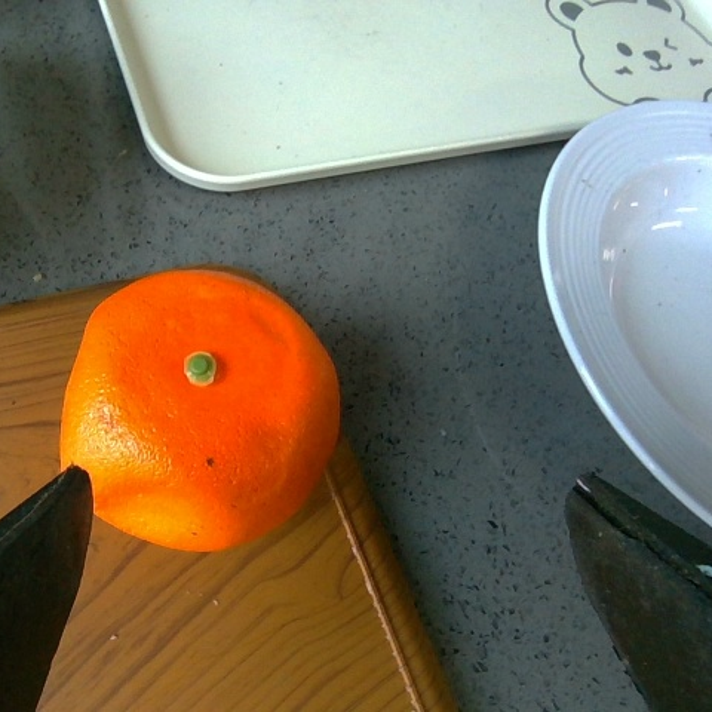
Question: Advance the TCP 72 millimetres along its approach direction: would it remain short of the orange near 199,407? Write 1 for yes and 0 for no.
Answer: 0

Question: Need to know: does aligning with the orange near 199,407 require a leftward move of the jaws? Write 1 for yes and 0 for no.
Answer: 1

